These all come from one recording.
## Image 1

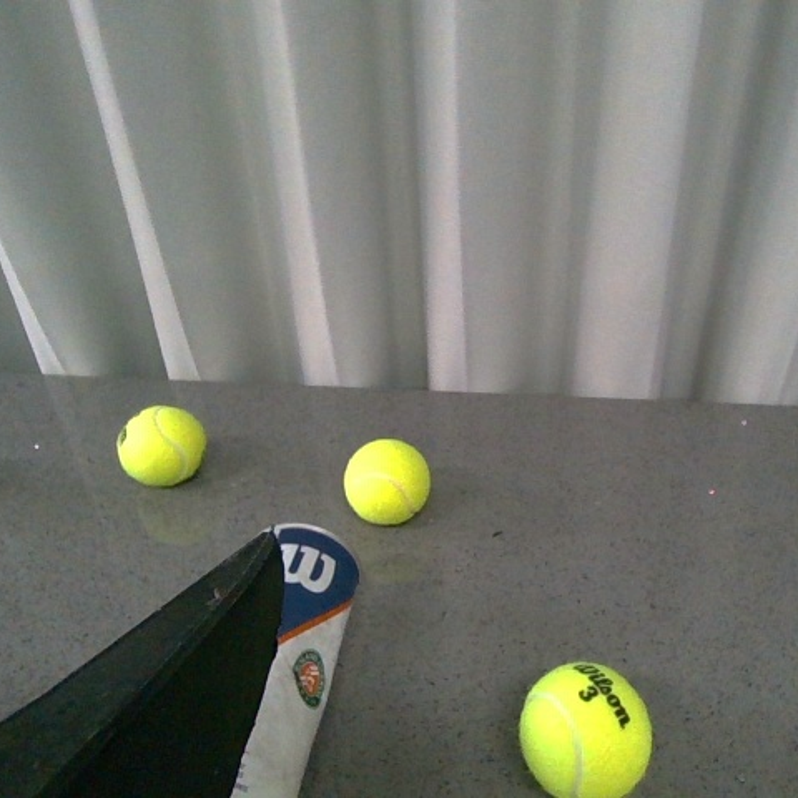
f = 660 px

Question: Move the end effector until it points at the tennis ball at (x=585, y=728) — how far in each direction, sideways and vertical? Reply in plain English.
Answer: Approximately 1.4 inches to the right and 8.7 inches down.

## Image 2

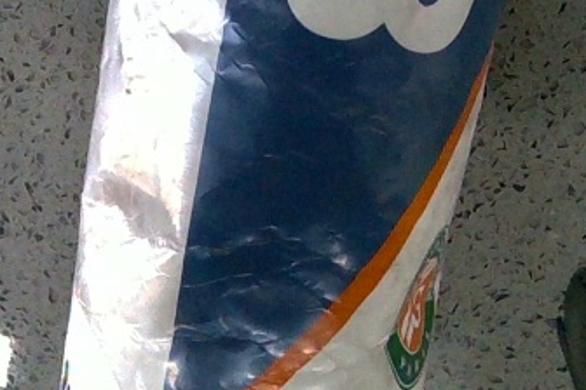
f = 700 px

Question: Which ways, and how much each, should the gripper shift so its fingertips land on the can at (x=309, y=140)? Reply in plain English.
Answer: Looks like 0.3 inches to the right, 0.8 inches up and 0.3 inches forward.

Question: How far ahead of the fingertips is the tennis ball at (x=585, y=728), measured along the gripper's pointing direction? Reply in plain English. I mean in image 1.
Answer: It's 4.7 inches.

